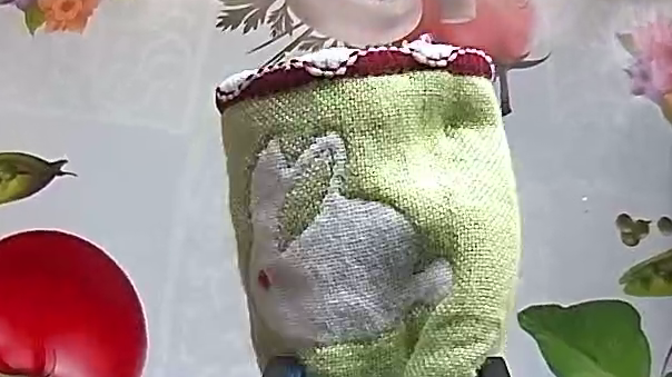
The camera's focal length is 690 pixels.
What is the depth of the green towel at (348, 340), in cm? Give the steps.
Physical size ≈ 4.5 cm
Opposite edges: (257, 352), (504, 320)
Size in the image = sqrt((504 - 257)^2 + (352 - 320)^2) = 249 px
Depth = focal length * physical size / size in the image = 690 * 4.5 / 249 = 12.5 cm
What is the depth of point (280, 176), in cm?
12.0
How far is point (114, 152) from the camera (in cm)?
21.3
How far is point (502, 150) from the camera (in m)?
0.129
